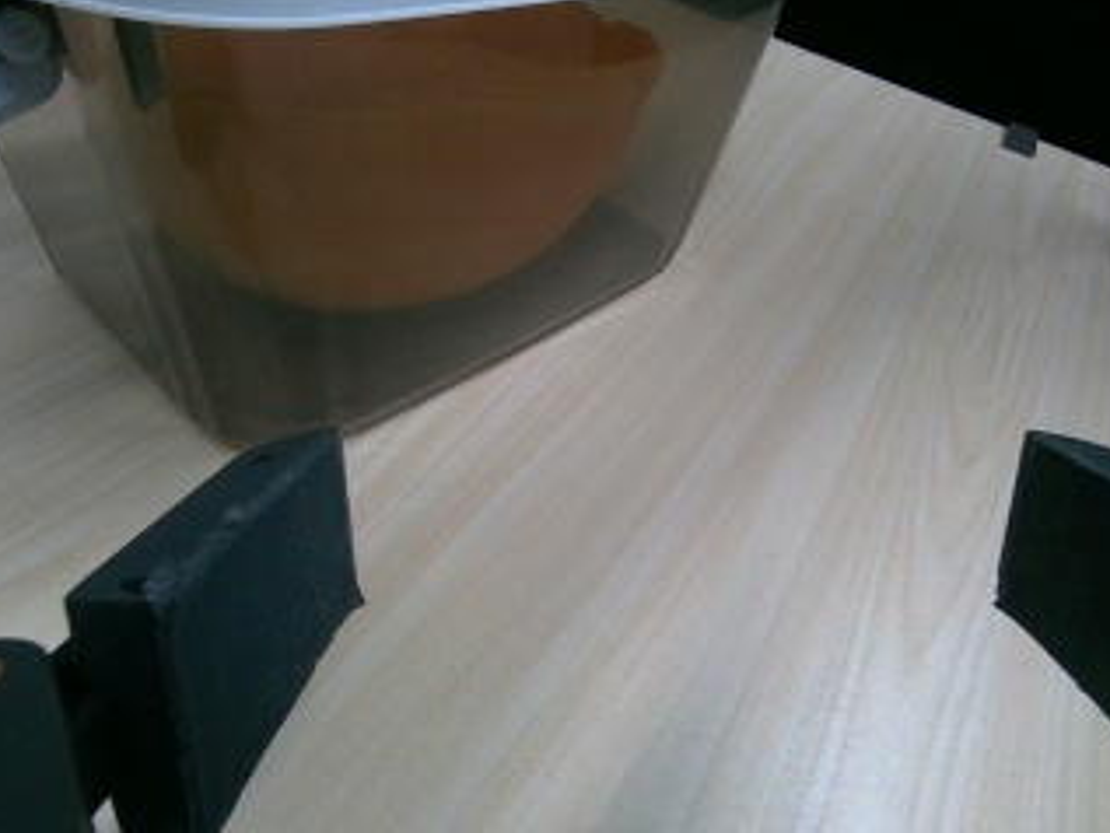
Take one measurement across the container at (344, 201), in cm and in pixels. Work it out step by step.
Actual span: about 20.2 cm
Opposite edges: (38, 228), (690, 212)
Apparent span = sqrt((690 - 38)^2 + (228 - 212)^2) = 652 px
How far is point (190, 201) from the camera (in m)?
0.141
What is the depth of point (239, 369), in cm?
17.8
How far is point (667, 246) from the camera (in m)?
0.290
